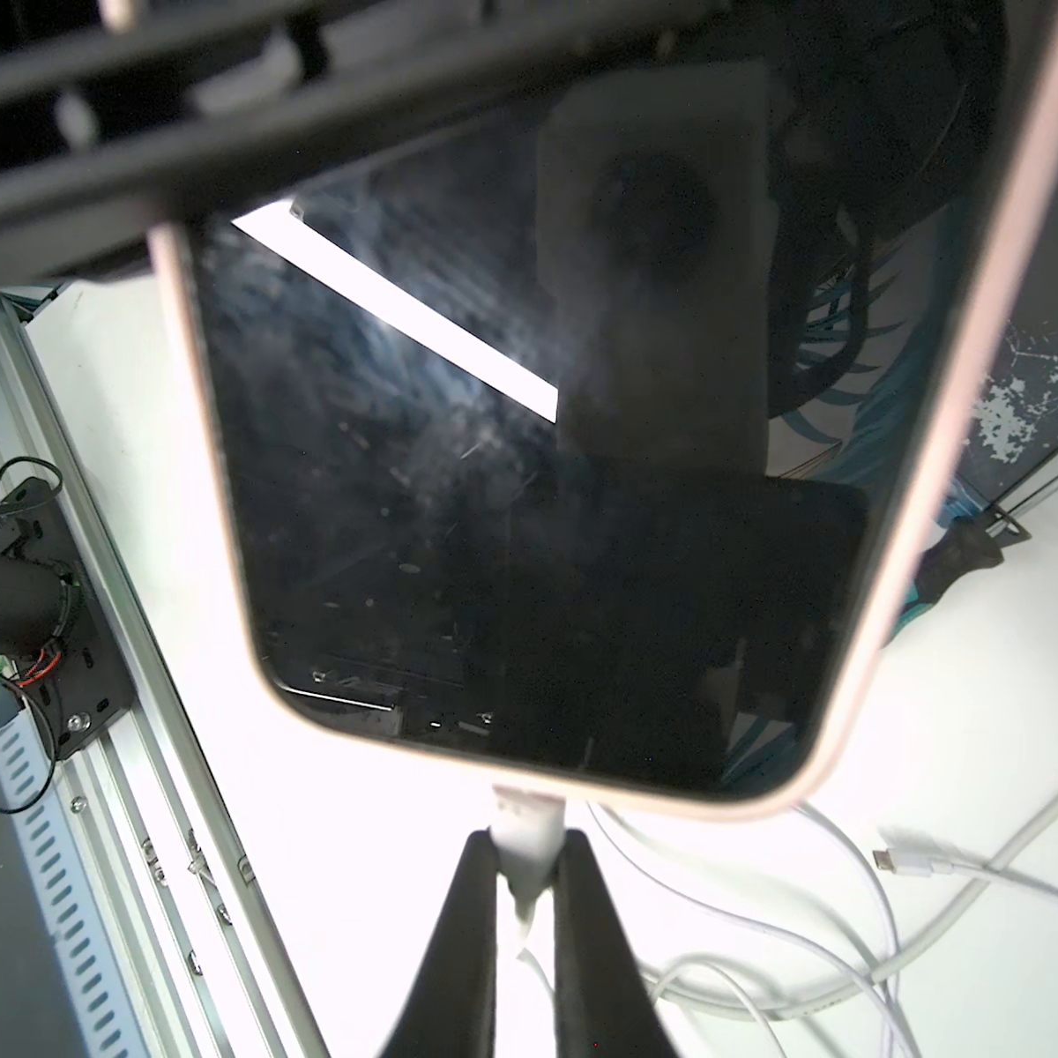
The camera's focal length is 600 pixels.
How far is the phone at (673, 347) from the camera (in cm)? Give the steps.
Real size ≈ 7.0 cm
Edges: (262, 201), (958, 449)
Size in the image = √((958 − 262)² + (449 − 201)²) = 739 px
Distance from the camera = focal length × real size ÷ size in the image = 600 × 7.0 ÷ 739 = 5.7 cm
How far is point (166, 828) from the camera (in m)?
0.389
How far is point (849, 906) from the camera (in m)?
0.292
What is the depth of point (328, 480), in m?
0.068
